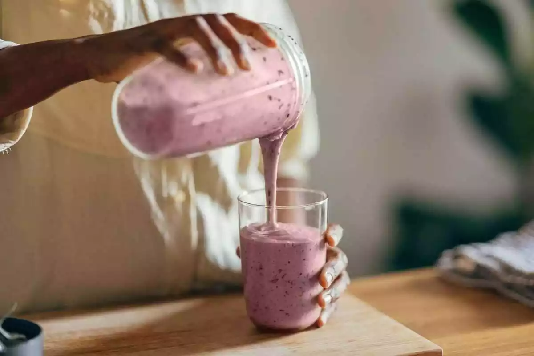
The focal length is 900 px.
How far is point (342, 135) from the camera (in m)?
1.101
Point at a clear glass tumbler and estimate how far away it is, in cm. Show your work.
Pixel: (282, 257)
Opposite edges: (281, 329), (285, 188)
Span in pixels = √((285 - 281)² + (329 - 188)²) = 141 px
Actual span ≈ 12.4 cm
Depth = focal length × actual span / span in pixels = 900 × 12.4 / 141 = 79.1 cm
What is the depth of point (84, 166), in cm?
84.7
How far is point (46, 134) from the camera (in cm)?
83.2
